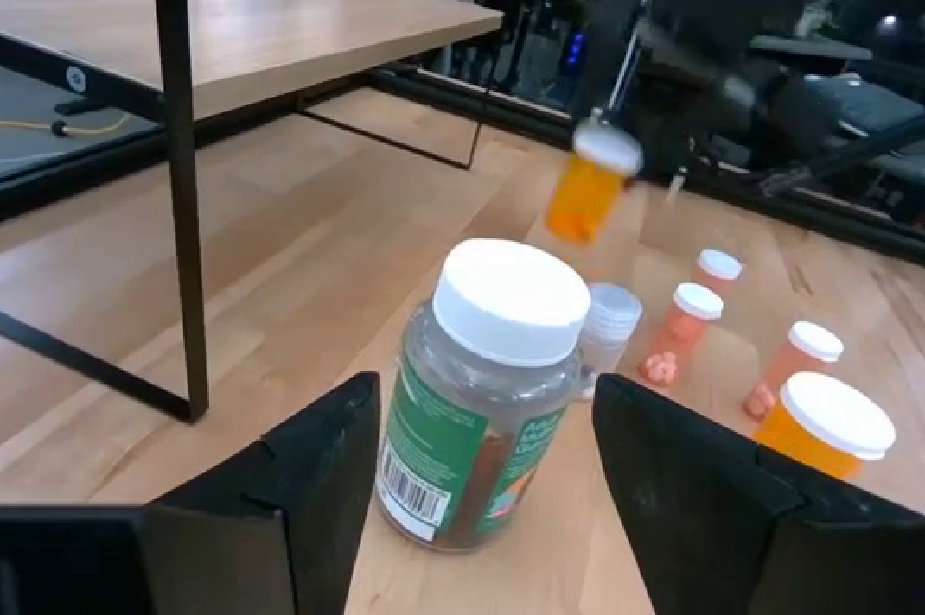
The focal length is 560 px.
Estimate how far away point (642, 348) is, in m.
0.364
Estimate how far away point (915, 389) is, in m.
0.389
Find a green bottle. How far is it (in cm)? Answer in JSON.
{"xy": [481, 399], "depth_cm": 17.9}
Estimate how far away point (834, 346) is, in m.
0.298
